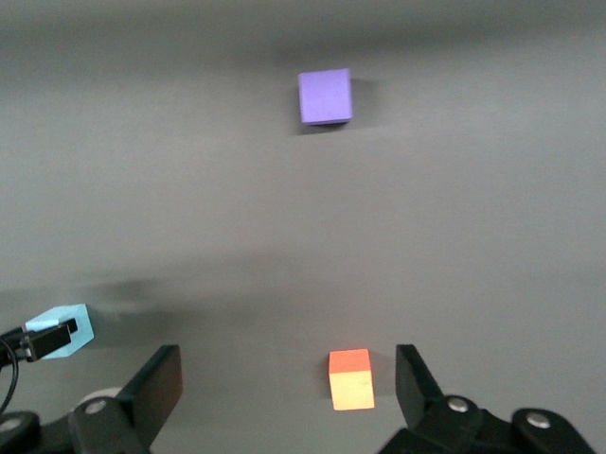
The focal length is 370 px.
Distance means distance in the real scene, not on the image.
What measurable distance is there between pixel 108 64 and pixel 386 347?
601 millimetres

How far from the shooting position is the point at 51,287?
0.611 m

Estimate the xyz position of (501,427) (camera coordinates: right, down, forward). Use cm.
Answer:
(5.5, 5.6, 10.2)

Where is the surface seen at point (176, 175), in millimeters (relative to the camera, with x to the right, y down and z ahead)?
(-196, -81, 555)

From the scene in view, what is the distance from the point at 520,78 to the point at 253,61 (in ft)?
1.198

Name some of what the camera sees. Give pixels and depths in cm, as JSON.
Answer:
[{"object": "blue block", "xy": [81, 325], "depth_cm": 59.0}, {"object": "purple block", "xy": [324, 95], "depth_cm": 46.2}, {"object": "orange block", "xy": [350, 379], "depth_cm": 53.3}]

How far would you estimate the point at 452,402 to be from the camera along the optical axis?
0.107 meters

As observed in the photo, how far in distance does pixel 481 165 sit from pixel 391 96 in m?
0.160

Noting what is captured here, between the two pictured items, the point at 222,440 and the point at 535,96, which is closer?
the point at 535,96

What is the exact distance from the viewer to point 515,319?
1.824ft

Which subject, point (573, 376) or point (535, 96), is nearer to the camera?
point (535, 96)

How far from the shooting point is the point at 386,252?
21.71 inches

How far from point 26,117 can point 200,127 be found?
0.275 meters

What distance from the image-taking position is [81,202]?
57.7 centimetres

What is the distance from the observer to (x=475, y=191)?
523 mm

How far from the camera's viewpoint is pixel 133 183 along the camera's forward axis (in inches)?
22.18

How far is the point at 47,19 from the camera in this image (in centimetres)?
52.5
